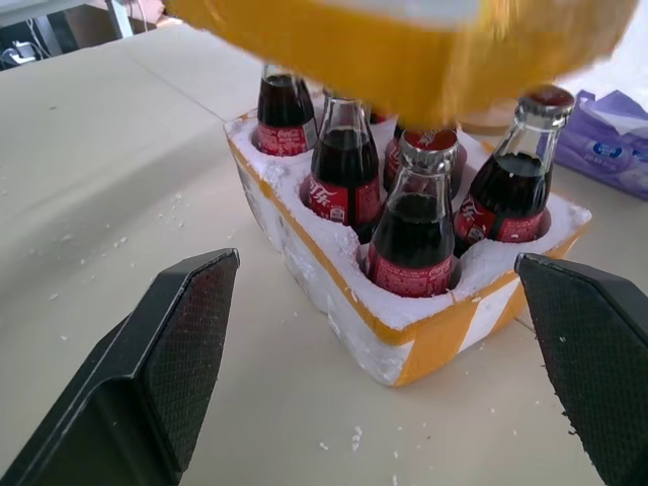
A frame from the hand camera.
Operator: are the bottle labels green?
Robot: No, they're red.
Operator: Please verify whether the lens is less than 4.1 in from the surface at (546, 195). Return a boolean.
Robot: False
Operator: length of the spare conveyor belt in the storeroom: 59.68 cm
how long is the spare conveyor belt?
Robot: The spare conveyor belt is 59.68 cm long.
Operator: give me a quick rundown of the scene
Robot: Several glass bottles of dark drink sit in the slots of a white foam box on a pale table, with white crumbs scattered around. A blurry yellow and white object hangs over the box at the top, and a purple packet lies behind it on the right. Two black gripper fingers come in from the sides.
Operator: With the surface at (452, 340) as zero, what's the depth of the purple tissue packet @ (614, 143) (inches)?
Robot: 6.2
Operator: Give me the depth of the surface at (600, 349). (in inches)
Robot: 2.7
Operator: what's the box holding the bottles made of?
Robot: It looks like white foam, with yellow-orange tape along the edges.
